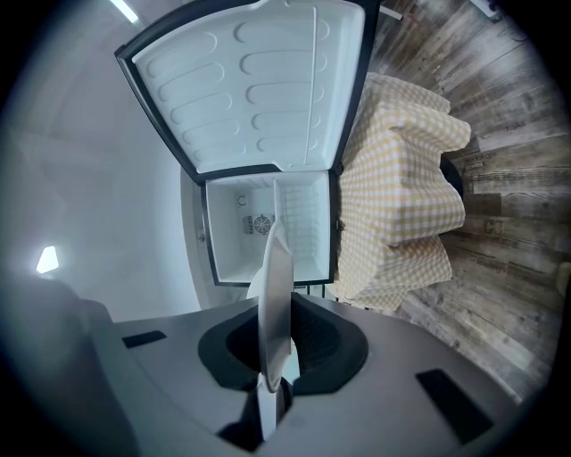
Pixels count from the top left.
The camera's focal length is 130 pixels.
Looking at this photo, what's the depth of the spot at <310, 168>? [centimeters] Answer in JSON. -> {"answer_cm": 31.1}
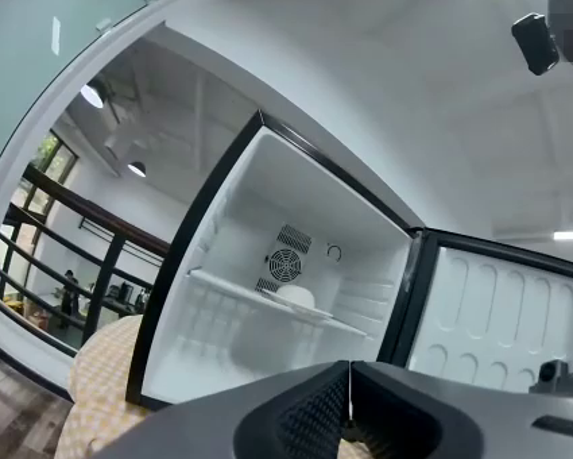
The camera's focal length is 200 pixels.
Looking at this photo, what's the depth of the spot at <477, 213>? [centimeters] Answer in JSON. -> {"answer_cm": 246.6}
